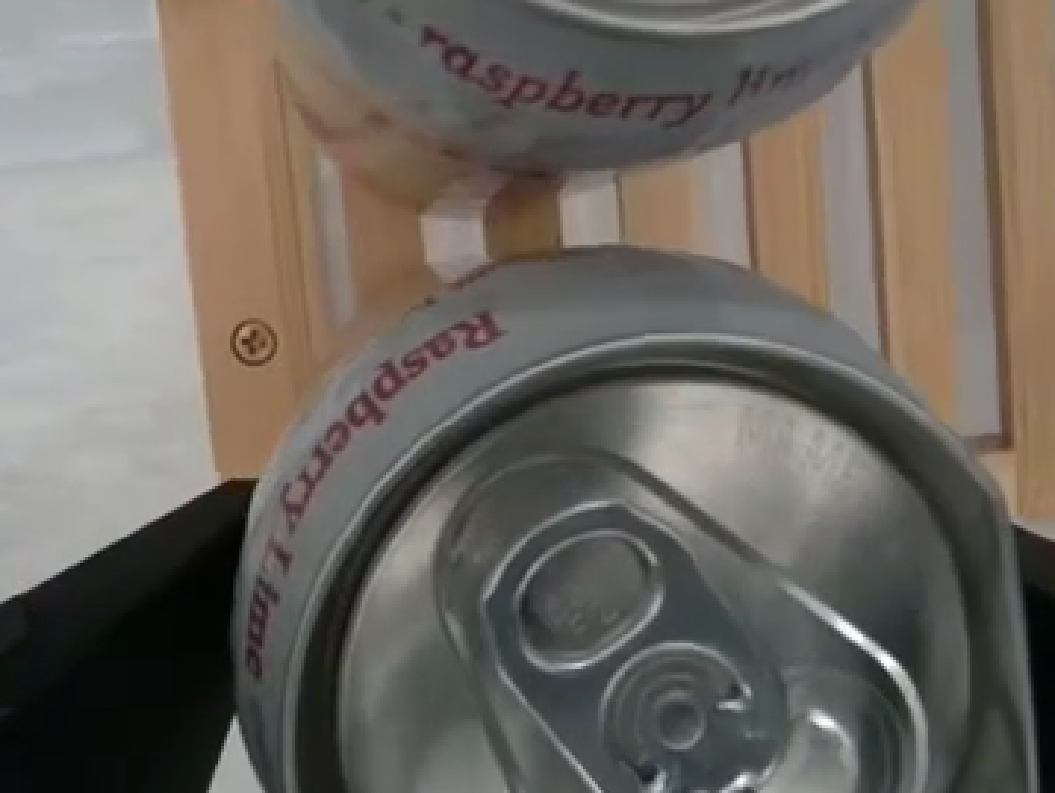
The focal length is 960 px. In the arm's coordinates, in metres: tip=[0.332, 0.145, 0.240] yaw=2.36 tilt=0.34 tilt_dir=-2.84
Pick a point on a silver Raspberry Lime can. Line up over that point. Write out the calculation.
Silver Raspberry Lime can: pixel (635, 608)
Spot straight below the gripper: (553, 518)
Gap right in the picture ≈ -0.004 m
Gap up in the picture ≈ 0.002 m
Picture right, in the arm's axes = (cos(yaw), sin(yaw)) = (cos(2.36), sin(2.36)) = (-0.710, 0.704)
Picture up, in the arm's axes = (-sin(yaw), cos(yaw)) = (-0.704, -0.710)
Move = gap right × picture right + gap up × picture up = -0.004 × (-0.710, 0.704) + 0.002 × (-0.704, -0.710) = (0.001, -0.004) m
New position = tip + move = (0.332, 0.145) + (0.001, -0.004) = (0.333, 0.141) m
Length of the move = √(0.001² + (-0.004)²) = 0.004 m
Lined up already (within 0.02 m)? 0.004 < 0.02, so yes
